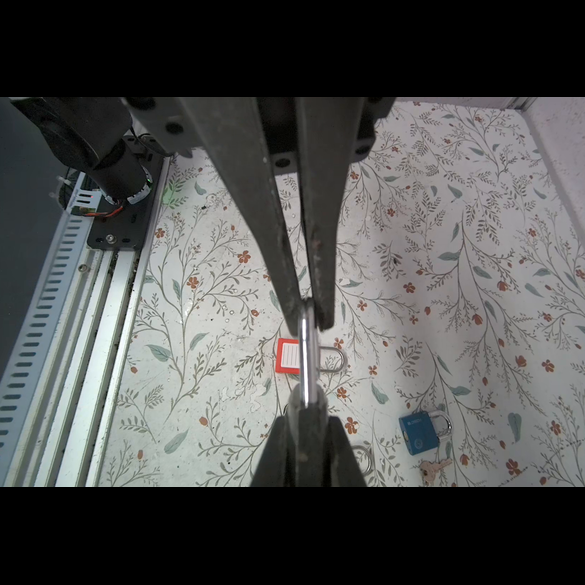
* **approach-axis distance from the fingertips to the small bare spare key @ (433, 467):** 10.2 centimeters
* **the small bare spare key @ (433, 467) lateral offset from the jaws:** right 14.9 centimeters
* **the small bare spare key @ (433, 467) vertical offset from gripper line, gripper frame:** down 21.2 centimeters
